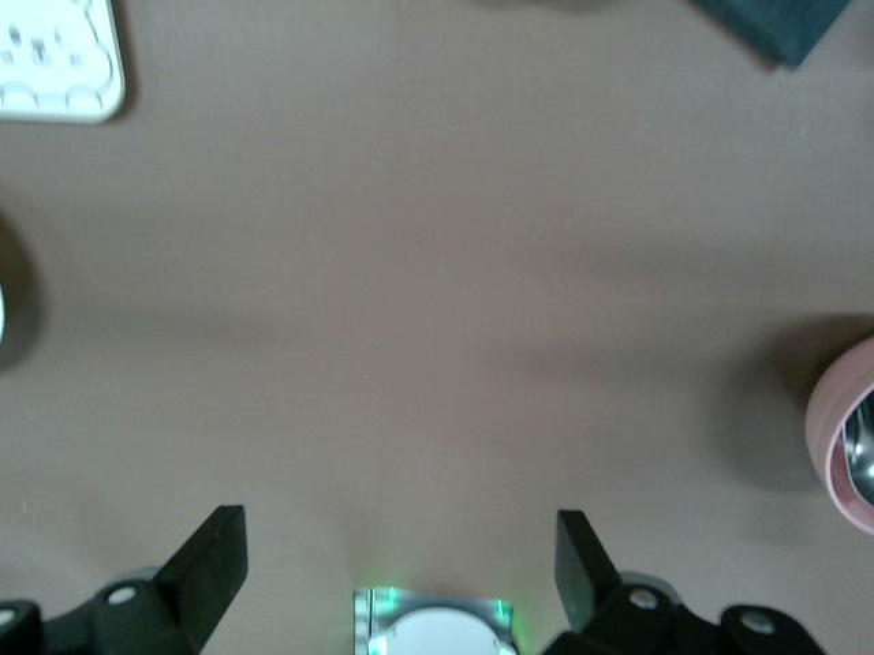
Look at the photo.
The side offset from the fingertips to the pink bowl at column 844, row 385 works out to 0.34 meters right.
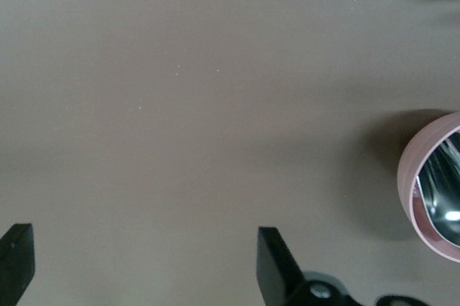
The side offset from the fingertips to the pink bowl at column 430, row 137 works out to 0.31 meters right.
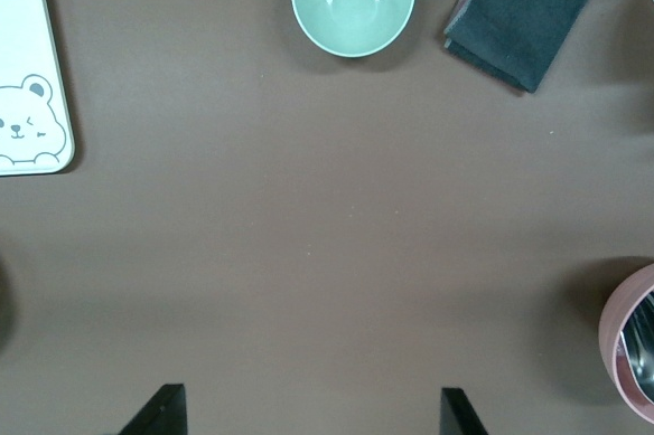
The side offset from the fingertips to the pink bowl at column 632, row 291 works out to 0.32 meters right.
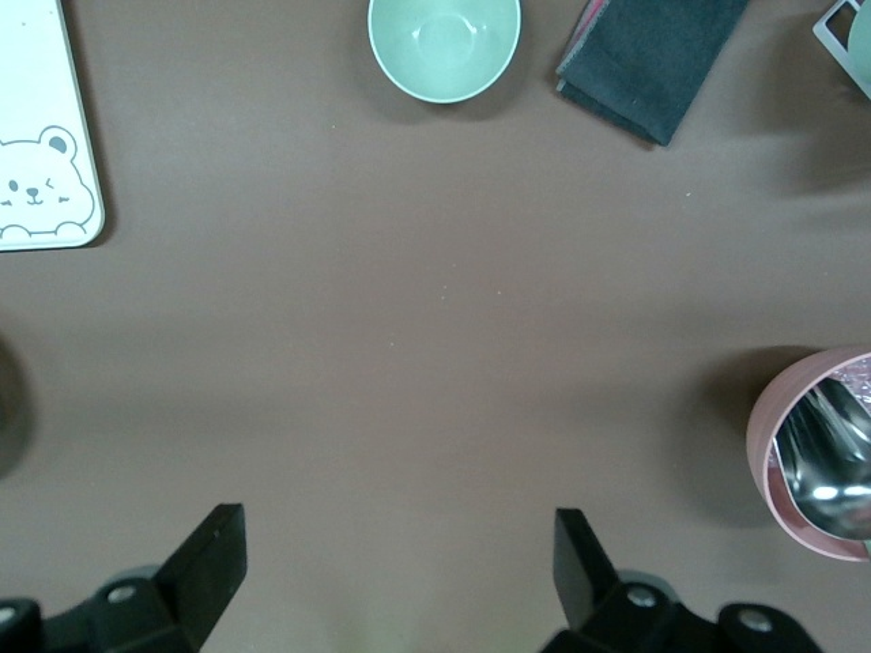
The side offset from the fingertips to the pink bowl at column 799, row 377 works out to 0.32 meters right.
